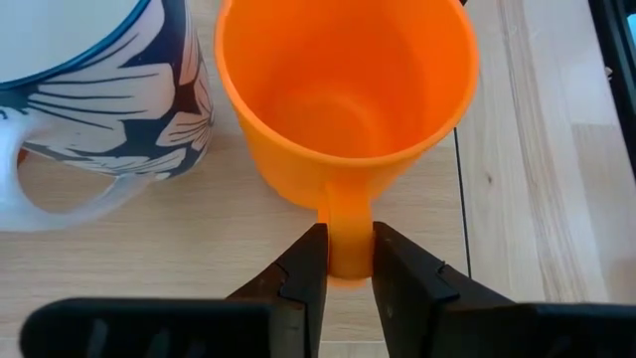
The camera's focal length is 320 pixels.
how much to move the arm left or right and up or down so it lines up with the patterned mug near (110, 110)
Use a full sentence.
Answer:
The horizontal and vertical correction to target the patterned mug near (110, 110) is 2.9 inches left and 1.7 inches up.
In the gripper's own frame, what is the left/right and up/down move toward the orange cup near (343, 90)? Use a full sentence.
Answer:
In the tool frame, pointing the fingers straight at the orange cup near (343, 90) calls for a shift of 0.1 inches right and 1.7 inches up.
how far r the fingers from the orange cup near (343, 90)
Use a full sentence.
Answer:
The orange cup near (343, 90) lies roughly 3.9 inches from the fingertips.
